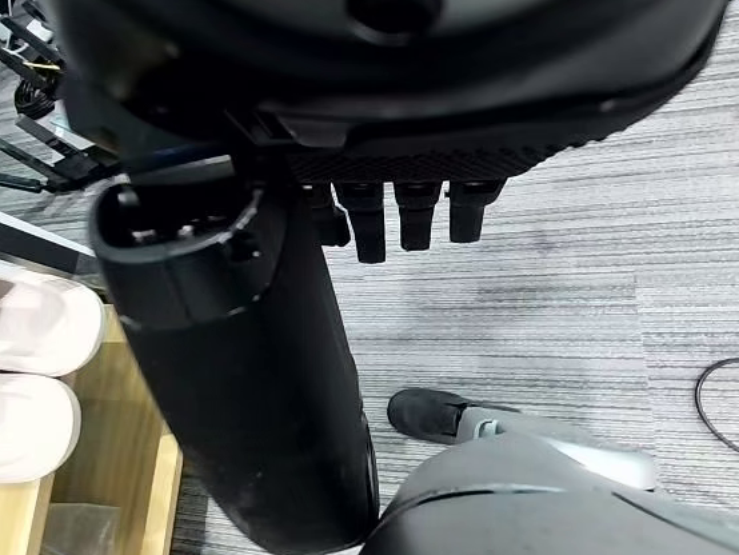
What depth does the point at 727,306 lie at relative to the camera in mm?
506

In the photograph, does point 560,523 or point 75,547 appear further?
point 75,547

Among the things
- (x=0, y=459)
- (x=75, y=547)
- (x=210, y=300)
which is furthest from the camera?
(x=75, y=547)

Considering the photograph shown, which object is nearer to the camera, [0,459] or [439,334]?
[0,459]

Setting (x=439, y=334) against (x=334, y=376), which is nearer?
(x=334, y=376)

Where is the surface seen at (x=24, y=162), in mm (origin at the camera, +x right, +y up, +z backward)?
(-757, 253, -897)

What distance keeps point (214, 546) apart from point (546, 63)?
72.4 centimetres

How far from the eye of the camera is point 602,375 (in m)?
0.52

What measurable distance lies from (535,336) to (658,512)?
1.644 ft

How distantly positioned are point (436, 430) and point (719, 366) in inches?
14.06

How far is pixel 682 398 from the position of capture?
490 millimetres

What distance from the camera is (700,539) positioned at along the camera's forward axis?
0.229ft

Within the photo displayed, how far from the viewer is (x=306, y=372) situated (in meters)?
0.07

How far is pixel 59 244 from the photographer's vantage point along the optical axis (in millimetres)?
417

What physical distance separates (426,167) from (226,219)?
1.48 inches

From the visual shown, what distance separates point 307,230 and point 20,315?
45.0cm

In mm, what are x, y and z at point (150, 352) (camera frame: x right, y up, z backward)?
(-36, -13, -67)

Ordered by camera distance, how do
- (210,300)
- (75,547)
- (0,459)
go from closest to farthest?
(210,300) < (0,459) < (75,547)

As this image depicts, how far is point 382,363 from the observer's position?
23.54 inches

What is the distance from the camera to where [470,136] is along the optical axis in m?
0.06

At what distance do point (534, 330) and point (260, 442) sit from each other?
541 mm

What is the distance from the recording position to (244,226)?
6.1 centimetres

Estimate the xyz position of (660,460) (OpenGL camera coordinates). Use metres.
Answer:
(0.352, -0.221, -0.477)
